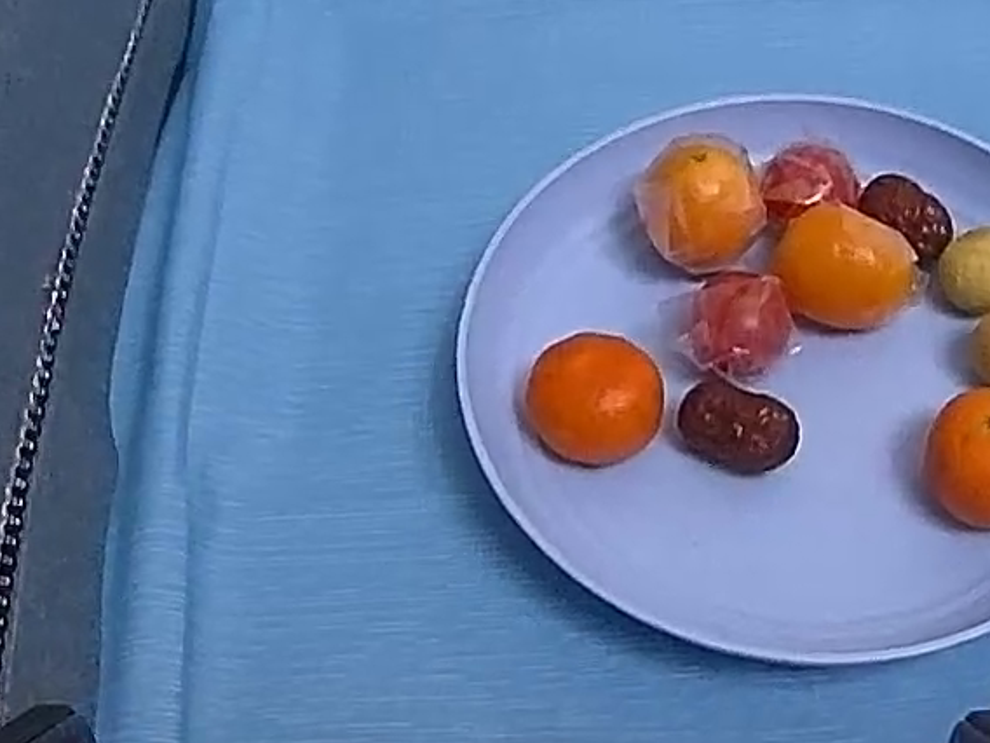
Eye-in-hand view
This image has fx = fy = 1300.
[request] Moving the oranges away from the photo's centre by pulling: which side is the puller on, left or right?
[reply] right
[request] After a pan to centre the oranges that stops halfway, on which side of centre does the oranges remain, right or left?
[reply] right
